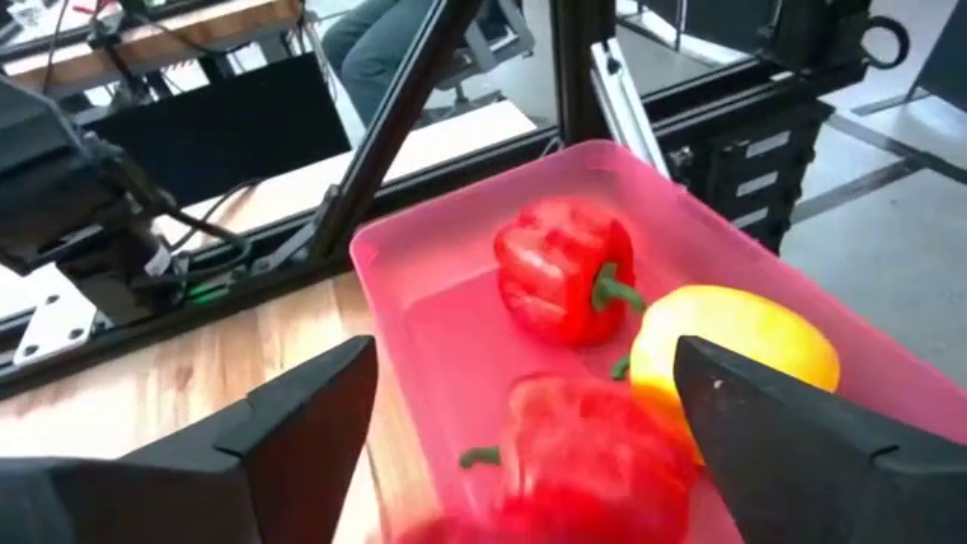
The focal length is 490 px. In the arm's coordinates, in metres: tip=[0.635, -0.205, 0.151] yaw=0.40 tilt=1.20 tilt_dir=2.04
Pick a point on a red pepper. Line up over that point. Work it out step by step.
Red pepper: at (582, 455)
Where the gripper would land: (565, 520)
Error right in the picture ≈ 0.009 m
Error up in the picture ≈ 0.020 m
Picture right, in the arm's axes = (cos(yaw), sin(yaw)) = (cos(0.40), sin(0.40)) = (0.921, 0.389)
Picture up, in the arm's axes = (-sin(yaw), cos(yaw)) = (-0.389, 0.921)
Move = error right × picture right + error up × picture up = 0.009 × (0.921, 0.389) + 0.020 × (-0.389, 0.921) = (0.001, 0.022) m
Goal = tip + move = (0.635, -0.205) + (0.001, 0.022) = (0.636, -0.183) m
Length of the move = √(0.001² + 0.022²) = 0.022 m
Lined up to begin with (within 0.02 m)? 0.022 ≥ 0.02, so no
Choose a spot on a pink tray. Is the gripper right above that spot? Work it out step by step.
Pink tray: at (455, 324)
Where the gripper would land: (565, 520)
Error right in the picture ≈ -0.058 m
Error up in the picture ≈ 0.150 m
Picture right, in the arm's axes = (cos(yaw), sin(yaw)) = (cos(0.40), sin(0.40)) = (0.921, 0.389)
Picture up, in the arm's axes = (-sin(yaw), cos(yaw)) = (-0.389, 0.921)
Move = error right × picture right + error up × picture up = -0.058 × (0.921, 0.389) + 0.150 × (-0.389, 0.921) = (-0.112, 0.116) m
Goal = tip + move = (0.635, -0.205) + (-0.112, 0.116) = (0.523, -0.089) m
Length of the move = √((-0.112)² + 0.116²) = 0.161 m
Lined up (within 0.02 m)? 0.161 ≥ 0.02, so no
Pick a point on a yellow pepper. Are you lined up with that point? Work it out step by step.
Yellow pepper: at (742, 322)
Where the gripper would land: (565, 520)
Error right in the picture ≈ 0.083 m
Error up in the picture ≈ 0.071 m
Picture right, in the arm's axes = (cos(yaw), sin(yaw)) = (cos(0.40), sin(0.40)) = (0.921, 0.389)
Picture up, in the arm's axes = (-sin(yaw), cos(yaw)) = (-0.389, 0.921)
Move = error right × picture right + error up × picture up = 0.083 × (0.921, 0.389) + 0.071 × (-0.389, 0.921) = (0.049, 0.098) m
Goal = tip + move = (0.635, -0.205) + (0.049, 0.098) = (0.684, -0.107) m
Length of the move = √(0.049² + 0.098²) = 0.110 m
Lined up (within 0.02 m)? 0.110 ≥ 0.02, so no
